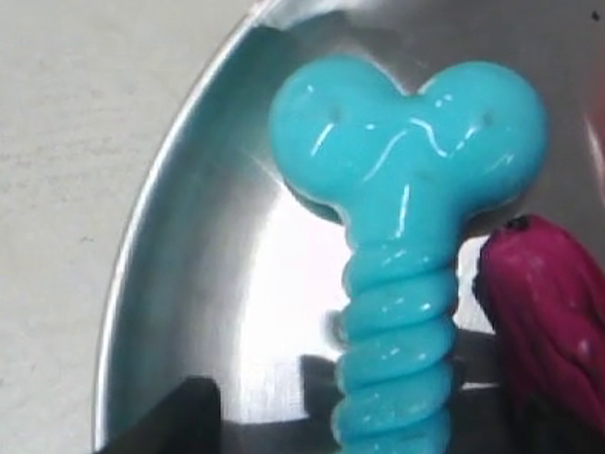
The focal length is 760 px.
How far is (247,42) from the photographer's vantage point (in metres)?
0.171

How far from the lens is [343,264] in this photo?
0.567 feet

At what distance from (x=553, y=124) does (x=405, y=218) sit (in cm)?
4.9

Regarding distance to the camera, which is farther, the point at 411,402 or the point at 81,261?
the point at 81,261

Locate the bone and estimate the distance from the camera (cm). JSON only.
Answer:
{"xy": [394, 359], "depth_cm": 14.9}

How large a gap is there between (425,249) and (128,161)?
0.251 ft

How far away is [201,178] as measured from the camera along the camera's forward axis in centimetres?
17.1

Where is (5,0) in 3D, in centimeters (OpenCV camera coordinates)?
(-7.2, -5.5, 19.3)

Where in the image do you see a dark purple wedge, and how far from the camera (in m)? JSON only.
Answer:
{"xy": [602, 359], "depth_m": 0.137}

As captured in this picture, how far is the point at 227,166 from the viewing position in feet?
0.565

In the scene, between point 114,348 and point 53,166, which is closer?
point 114,348

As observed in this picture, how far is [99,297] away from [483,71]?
0.331 ft

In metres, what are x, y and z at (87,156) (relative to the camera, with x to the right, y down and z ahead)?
(-0.051, -0.017, 0.186)

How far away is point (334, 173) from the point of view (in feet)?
0.517

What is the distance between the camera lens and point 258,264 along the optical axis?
0.173 metres

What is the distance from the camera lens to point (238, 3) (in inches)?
7.39

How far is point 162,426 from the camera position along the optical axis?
0.097 metres

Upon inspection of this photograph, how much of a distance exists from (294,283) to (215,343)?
22mm

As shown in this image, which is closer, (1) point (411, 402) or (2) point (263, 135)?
(1) point (411, 402)
